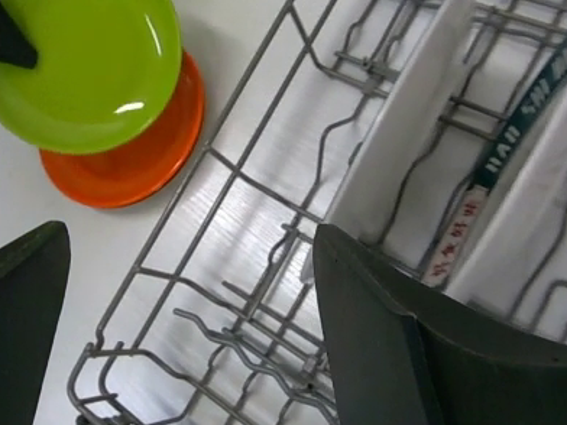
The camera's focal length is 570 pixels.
- To place the green plate at column 97, row 15 at the rack at column 203, row 373, which direction across the image would it travel, left or right?
a: right
b: left
- a
- The gripper won't move. Which way, right or left in this image, does the orange plate at column 122, row 175 have to travel to get in line with it?
a: right
b: left
- a
- Does a forward move of 40 cm take the gripper's fingertips past the orange plate at column 122, row 175?
a: Yes
b: No
- a
